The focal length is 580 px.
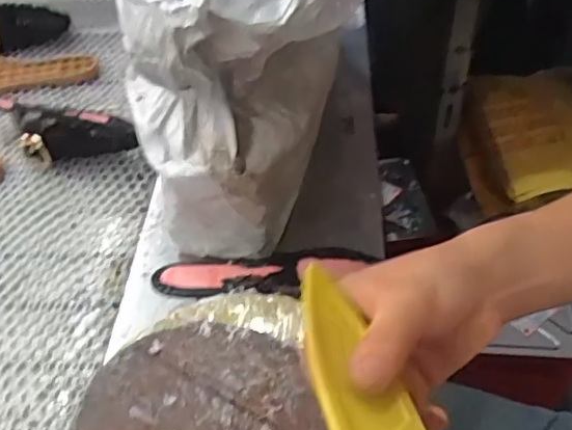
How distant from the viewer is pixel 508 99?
4.231 feet

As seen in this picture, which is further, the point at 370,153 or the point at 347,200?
the point at 370,153

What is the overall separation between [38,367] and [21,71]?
1.612ft

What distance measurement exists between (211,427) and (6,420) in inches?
8.52

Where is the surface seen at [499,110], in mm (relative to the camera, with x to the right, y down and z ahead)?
(457, -220, 1271)

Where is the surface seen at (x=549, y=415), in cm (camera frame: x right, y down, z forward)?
(26.4, 20.3, 57.6)

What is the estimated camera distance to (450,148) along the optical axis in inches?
54.65

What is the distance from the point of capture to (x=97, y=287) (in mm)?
566

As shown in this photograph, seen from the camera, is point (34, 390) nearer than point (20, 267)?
Yes

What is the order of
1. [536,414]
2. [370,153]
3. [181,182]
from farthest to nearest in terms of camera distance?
[370,153] → [536,414] → [181,182]

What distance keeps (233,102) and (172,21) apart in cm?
12.7

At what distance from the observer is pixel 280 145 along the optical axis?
1.645 ft

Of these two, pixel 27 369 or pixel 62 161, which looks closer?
pixel 27 369

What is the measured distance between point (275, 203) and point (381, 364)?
29.0 cm

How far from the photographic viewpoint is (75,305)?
1.812ft

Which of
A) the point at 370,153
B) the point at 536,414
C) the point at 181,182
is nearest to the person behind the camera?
the point at 181,182

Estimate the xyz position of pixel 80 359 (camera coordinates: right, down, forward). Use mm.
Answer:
(-186, 132, 513)

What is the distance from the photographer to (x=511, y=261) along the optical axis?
0.322 metres

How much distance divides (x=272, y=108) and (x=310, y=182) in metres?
0.122

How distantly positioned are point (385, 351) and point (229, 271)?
0.249 metres

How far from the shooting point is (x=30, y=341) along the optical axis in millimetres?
527

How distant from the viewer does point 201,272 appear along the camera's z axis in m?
0.490

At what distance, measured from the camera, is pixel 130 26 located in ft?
1.339
